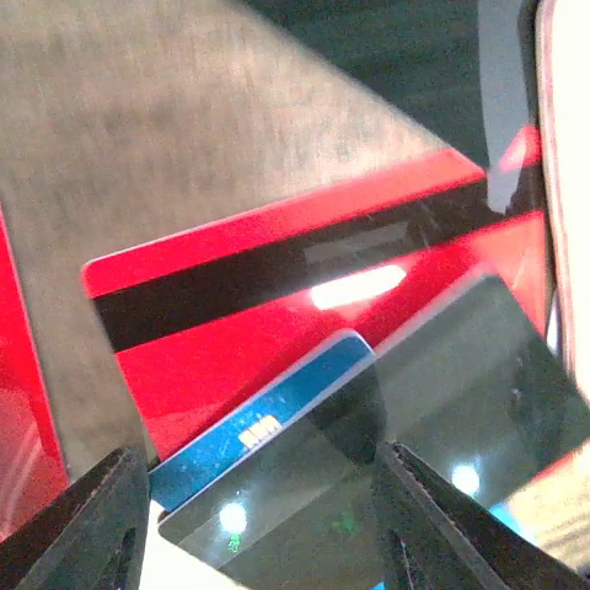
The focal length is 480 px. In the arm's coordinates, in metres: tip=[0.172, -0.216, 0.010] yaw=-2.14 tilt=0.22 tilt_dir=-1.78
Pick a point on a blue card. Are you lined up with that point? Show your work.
Blue card: pixel (194, 467)
Going straight down, the gripper lands at: (257, 463)
Offset right in the image ~ -0.012 m
Offset up in the image ~ 0.001 m
Image right, in the arm's axes = (cos(yaw), sin(yaw)) = (cos(-2.14), sin(-2.14)) = (-0.539, -0.842)
Image up, in the arm's axes = (-sin(yaw), cos(yaw)) = (0.842, -0.539)
Move = offset right * image right + offset up * image up = -0.012 * (-0.539, -0.842) + 0.001 * (0.842, -0.539) = (0.007, 0.010) m
Goal = tip + move = (0.172, -0.216) + (0.007, 0.010) = (0.179, -0.206) m
Length of the move = sqrt(0.007**2 + 0.010**2) = 0.012 m
Lined up (within 0.02 m)? 0.012 < 0.02, so yes
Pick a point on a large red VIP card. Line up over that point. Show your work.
Large red VIP card: pixel (210, 307)
Going straight down, the gripper lands at: (257, 463)
Offset right in the image ~ -0.008 m
Offset up in the image ~ 0.034 m
Image right, in the arm's axes = (cos(yaw), sin(yaw)) = (cos(-2.14), sin(-2.14)) = (-0.539, -0.842)
Image up, in the arm's axes = (-sin(yaw), cos(yaw)) = (0.842, -0.539)
Move = offset right * image right + offset up * image up = -0.008 * (-0.539, -0.842) + 0.034 * (0.842, -0.539) = (0.033, -0.012) m
Goal = tip + move = (0.172, -0.216) + (0.033, -0.012) = (0.205, -0.228) m
Length of the move = sqrt(0.033**2 + (-0.012)**2) = 0.035 m
Already lined up (within 0.02 m)? 0.035 >= 0.02, so no
